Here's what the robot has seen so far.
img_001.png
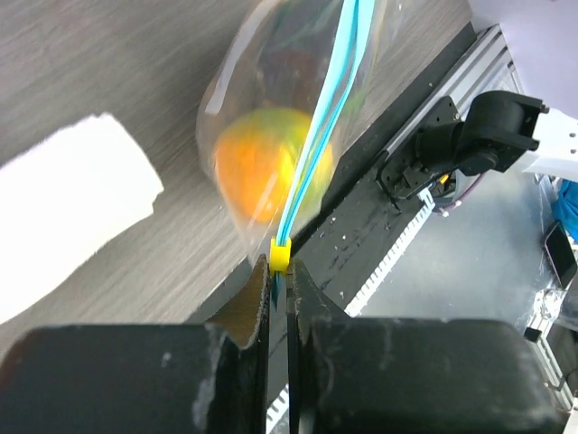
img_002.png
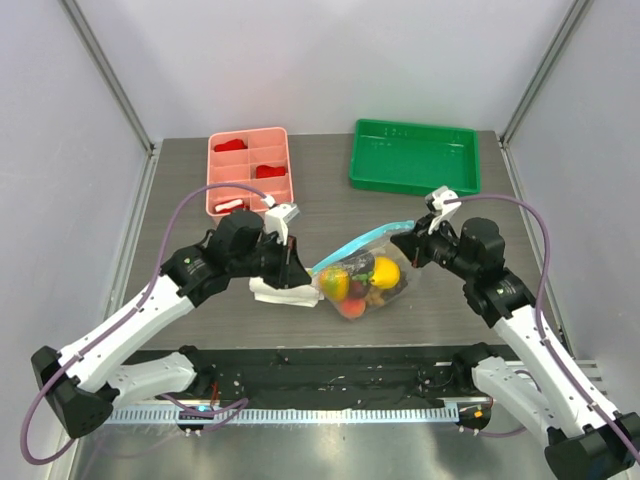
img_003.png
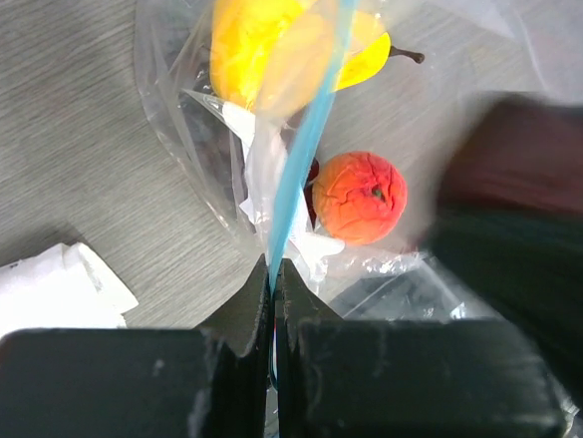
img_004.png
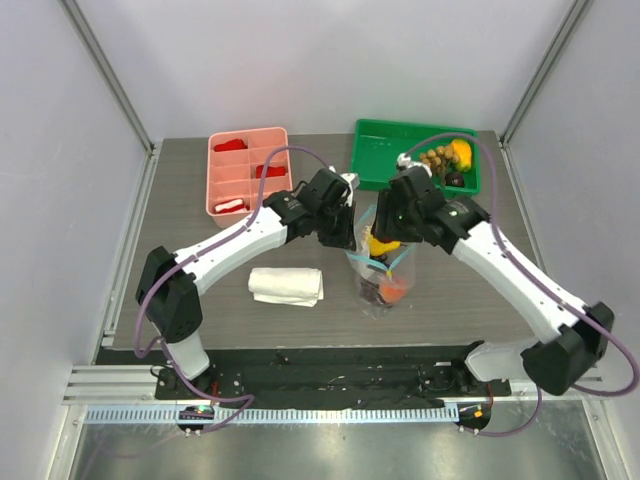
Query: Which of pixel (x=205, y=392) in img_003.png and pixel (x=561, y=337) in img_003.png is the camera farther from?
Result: Pixel (x=561, y=337) in img_003.png, it's more distant.
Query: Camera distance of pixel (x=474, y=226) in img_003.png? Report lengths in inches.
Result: Estimated at 4.1 inches.
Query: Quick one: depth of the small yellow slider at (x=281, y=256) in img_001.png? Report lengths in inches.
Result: Around 5.3 inches.
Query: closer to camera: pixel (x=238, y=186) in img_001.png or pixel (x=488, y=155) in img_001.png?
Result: It's pixel (x=238, y=186) in img_001.png.
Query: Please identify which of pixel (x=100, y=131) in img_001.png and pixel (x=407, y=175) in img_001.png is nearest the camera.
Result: Pixel (x=100, y=131) in img_001.png is closer to the camera.
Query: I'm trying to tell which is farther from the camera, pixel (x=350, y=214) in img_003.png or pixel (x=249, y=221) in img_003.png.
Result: Pixel (x=249, y=221) in img_003.png.
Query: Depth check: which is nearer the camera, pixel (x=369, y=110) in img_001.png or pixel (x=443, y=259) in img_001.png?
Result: I'd say pixel (x=369, y=110) in img_001.png.
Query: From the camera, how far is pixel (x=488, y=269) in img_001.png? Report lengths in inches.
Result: It's about 24.5 inches away.
